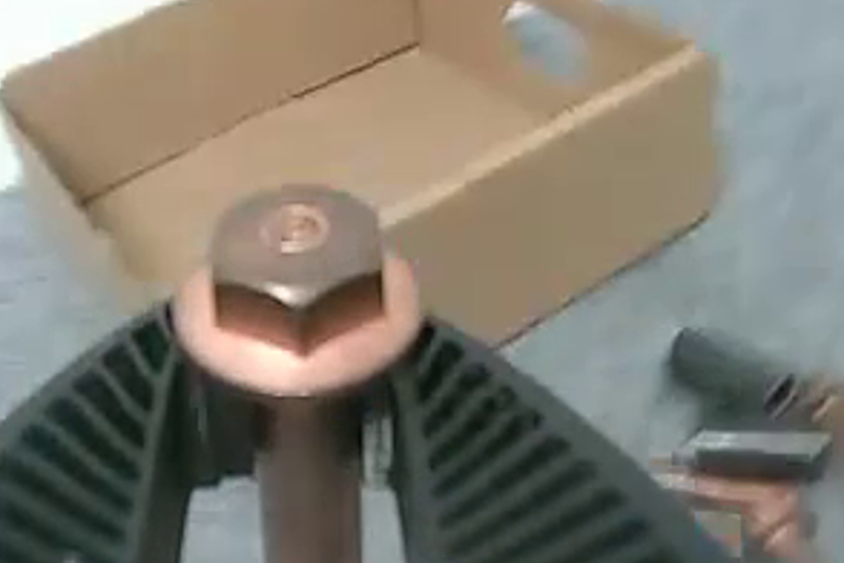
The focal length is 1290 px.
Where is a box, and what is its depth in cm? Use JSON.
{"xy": [394, 90], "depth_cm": 55.7}
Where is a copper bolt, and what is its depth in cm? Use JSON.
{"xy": [836, 400], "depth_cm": 35.9}
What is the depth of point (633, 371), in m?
0.396
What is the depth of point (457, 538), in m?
0.095
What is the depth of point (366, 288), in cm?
11.6
